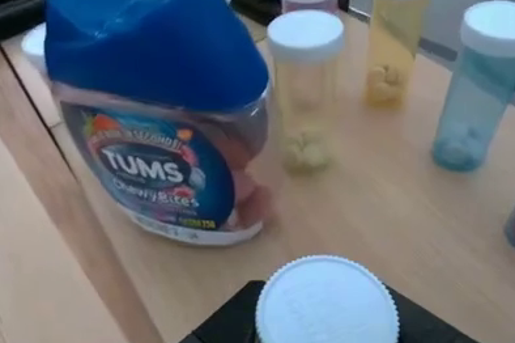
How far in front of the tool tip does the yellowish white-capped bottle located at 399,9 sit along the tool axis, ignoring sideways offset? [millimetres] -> about 103 millimetres
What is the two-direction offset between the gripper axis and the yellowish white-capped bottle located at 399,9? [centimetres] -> right: 4.4 centimetres and up: 8.0 centimetres
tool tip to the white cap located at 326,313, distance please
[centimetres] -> about 3.1 centimetres
